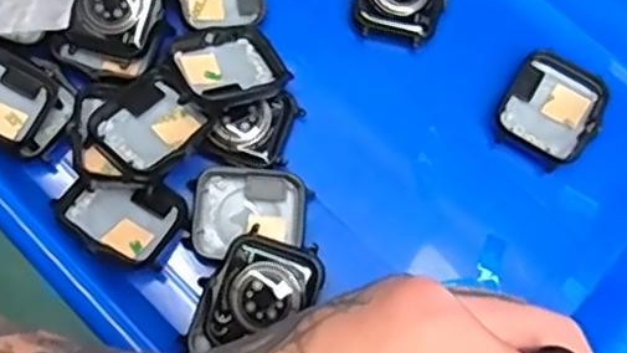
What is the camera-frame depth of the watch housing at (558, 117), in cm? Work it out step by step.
Edge pixels: (577, 67), (525, 152)
True size across the view ~ 4.1 cm
Size in pixels = sqrt((577 - 525)**2 + (152 - 67)**2) = 100 px
Focal length ~ 760 px
Distance from the camera = focal length * true size / size in pixels = 760 * 4.1 / 100 = 31.2 cm
